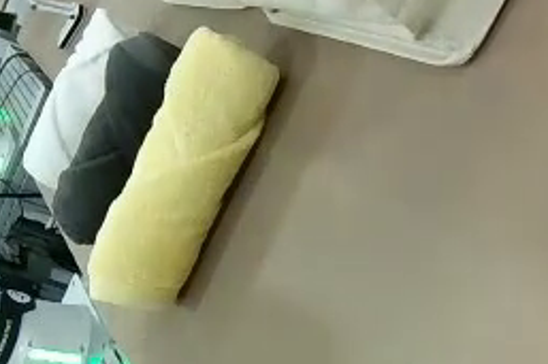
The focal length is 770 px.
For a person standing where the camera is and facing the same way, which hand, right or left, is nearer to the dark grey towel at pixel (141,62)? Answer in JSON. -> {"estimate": "left"}
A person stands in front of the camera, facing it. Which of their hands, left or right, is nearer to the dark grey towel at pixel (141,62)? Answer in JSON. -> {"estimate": "right"}
